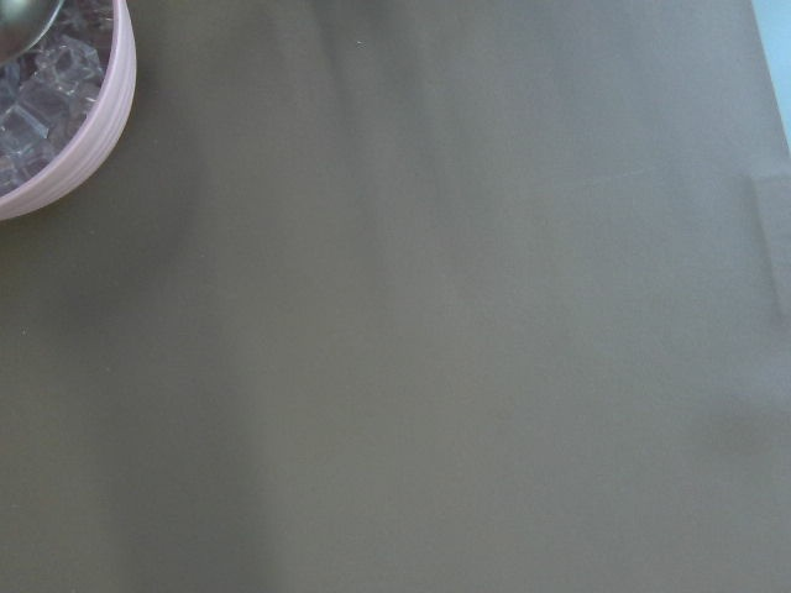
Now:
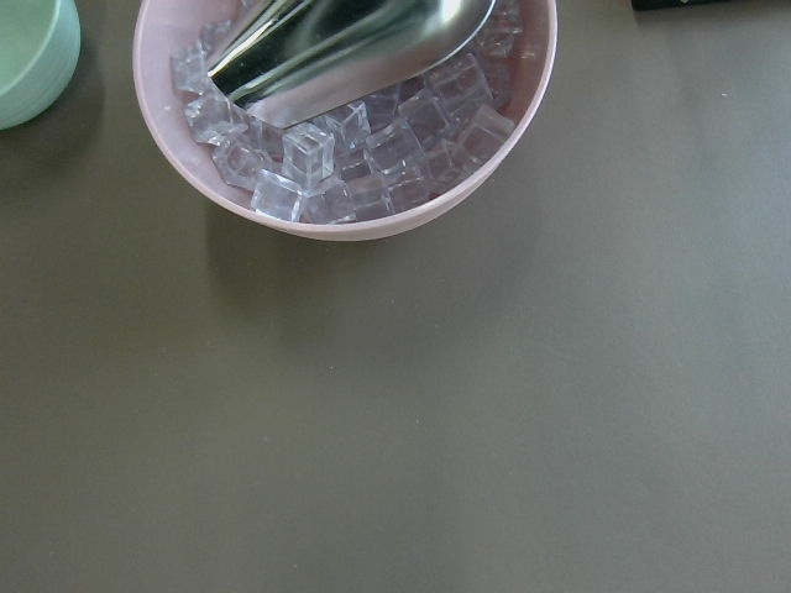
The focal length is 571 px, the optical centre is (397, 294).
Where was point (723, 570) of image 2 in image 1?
[372, 450]
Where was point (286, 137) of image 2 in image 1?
out of view
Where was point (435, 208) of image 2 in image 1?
[32, 192]
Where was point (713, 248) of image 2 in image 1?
[355, 186]
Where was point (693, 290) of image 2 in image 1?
[340, 225]
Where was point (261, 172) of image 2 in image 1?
out of view
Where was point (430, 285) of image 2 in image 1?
[108, 248]
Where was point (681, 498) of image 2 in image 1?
[337, 400]
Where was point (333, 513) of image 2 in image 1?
[45, 460]
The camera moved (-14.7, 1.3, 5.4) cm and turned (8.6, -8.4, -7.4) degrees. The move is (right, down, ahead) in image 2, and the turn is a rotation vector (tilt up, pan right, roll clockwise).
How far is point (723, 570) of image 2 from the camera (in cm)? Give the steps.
In image 1: (372, 450)
Lens distortion: small
Corrected for the turn = (372, 450) rotated by (-8.6, 8.4, 7.4) degrees = (430, 548)
Disparity in x = 430 - 723 = -293 px
Pixels from centre = 430 - 397 = 33 px
Depth = (focal length * move right - pixels from centre * move ahead) / disparity = (571 * (-14.7) - 33 * 5.4) / (-293) = (-8393.7 - 178.2) / (-293) = -8571.9 / (-293) = 29.3 cm
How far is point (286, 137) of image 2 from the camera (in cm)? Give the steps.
In image 1: out of view, so can't triangulate
Estimated depth ~ 29.4 cm
